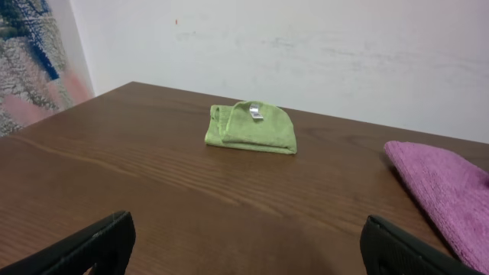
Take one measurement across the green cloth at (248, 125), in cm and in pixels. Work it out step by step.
True size: about 15.9 cm
Endpoints: (210, 121), (292, 130)
Size in pixels = sqrt((292 - 210)^2 + (130 - 121)^2) = 82 px
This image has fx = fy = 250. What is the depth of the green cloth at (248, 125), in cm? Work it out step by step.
Distance from the camera = focal length * true size / size in pixels = 250 * 15.9 / 82 = 48.5 cm
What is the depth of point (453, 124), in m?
0.559
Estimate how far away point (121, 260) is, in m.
0.087
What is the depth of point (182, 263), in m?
0.262
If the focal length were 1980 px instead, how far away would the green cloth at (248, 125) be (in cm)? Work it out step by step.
Distance from the camera = focal length * true size / size in pixels = 1980 * 15.9 / 82 = 383.9 cm
